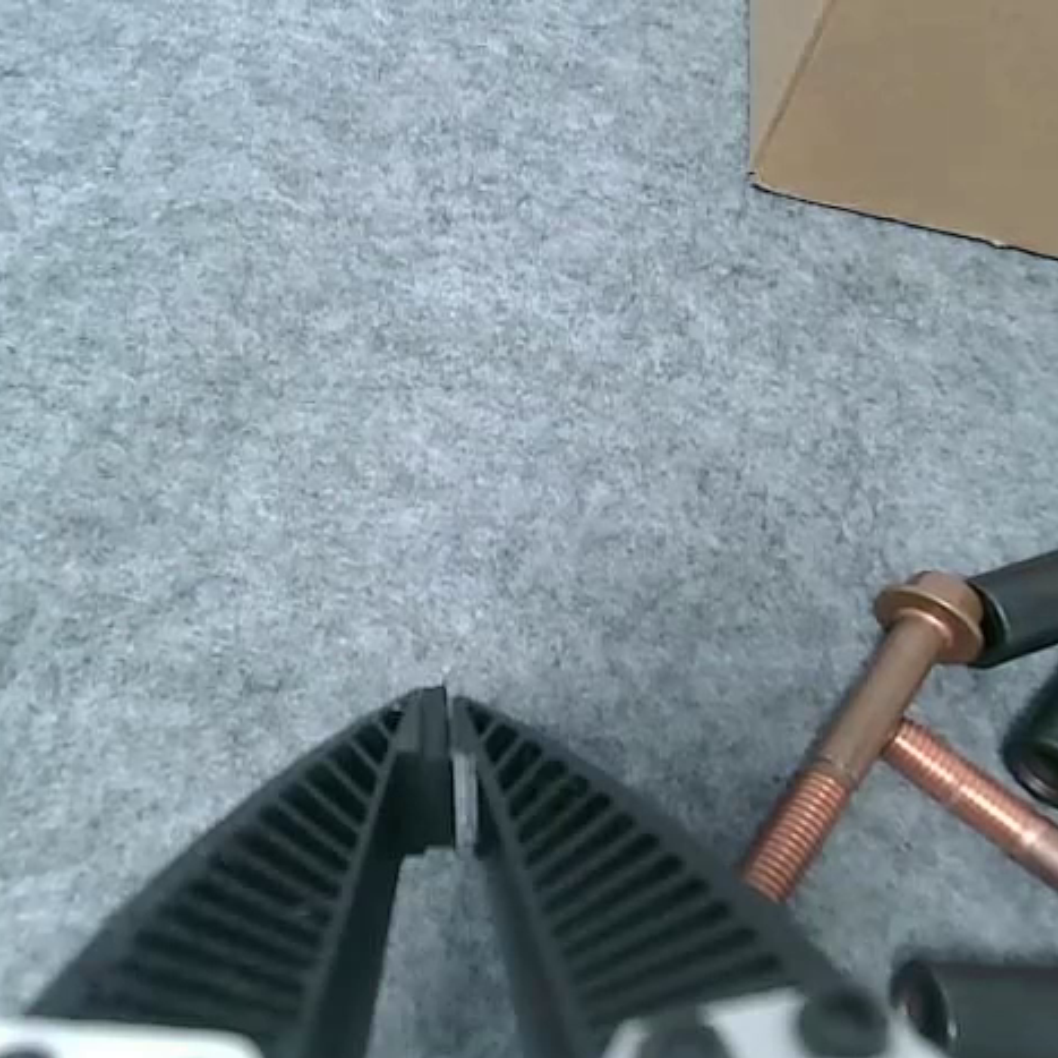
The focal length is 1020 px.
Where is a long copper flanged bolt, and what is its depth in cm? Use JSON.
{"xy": [929, 617], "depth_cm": 19.3}
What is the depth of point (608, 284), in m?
0.236
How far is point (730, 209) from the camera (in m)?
0.254
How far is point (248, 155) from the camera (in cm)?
23.5
